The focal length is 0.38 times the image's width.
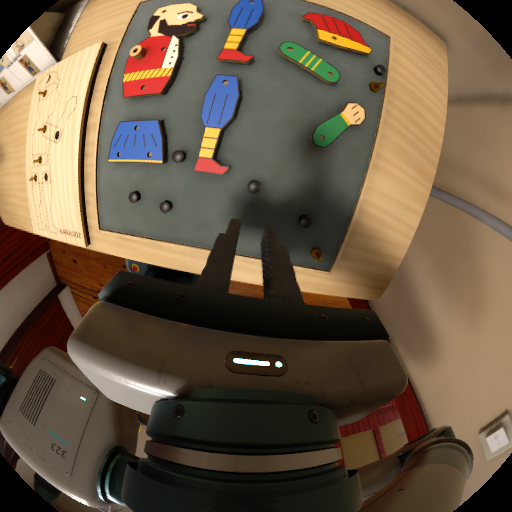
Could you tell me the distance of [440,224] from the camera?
355mm

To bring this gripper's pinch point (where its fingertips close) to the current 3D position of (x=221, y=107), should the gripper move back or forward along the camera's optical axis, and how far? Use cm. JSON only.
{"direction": "back", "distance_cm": 3.2}

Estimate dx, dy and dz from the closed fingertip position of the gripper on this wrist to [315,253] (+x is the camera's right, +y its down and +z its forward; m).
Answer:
(0.090, 0.022, 0.062)

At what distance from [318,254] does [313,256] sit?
1.1cm

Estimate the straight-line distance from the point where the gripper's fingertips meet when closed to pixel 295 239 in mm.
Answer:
85

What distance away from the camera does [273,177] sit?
0.23m

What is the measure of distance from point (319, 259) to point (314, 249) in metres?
0.02

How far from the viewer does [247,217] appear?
0.25 meters

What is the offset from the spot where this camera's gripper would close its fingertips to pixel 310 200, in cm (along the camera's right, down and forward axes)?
(7.6, -4.7, 3.4)

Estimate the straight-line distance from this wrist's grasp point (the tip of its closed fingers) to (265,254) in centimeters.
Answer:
5.3

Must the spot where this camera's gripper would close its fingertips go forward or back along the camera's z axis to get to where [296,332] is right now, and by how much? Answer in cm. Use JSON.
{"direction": "back", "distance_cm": 14.0}

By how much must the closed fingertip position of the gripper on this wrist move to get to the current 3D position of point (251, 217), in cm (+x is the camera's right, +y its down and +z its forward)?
(-0.1, -2.5, 4.5)

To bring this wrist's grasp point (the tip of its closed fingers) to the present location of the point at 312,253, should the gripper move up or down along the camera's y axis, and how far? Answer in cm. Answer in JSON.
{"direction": "down", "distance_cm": 2.2}

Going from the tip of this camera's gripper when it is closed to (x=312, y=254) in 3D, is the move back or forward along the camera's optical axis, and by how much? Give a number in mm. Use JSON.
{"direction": "forward", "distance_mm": 65}

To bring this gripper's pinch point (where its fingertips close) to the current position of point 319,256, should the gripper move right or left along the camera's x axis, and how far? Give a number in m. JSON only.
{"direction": "right", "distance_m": 0.093}

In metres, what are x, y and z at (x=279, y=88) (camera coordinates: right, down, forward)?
(0.028, -0.200, 0.171)

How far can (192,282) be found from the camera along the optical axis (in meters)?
0.91

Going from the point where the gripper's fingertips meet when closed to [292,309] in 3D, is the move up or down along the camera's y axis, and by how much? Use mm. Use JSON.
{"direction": "down", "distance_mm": 48}

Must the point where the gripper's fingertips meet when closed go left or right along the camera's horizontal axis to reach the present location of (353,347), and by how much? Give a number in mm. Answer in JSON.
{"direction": "right", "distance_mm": 43}
